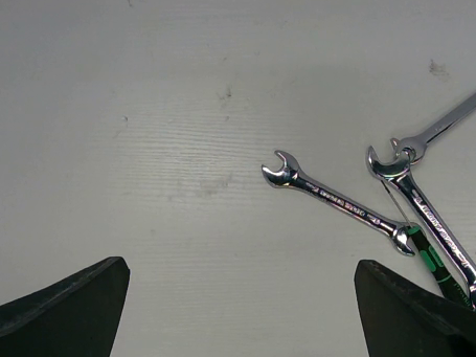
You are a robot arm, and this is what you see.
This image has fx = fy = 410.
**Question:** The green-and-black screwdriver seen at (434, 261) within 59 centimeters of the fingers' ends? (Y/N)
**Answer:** Y

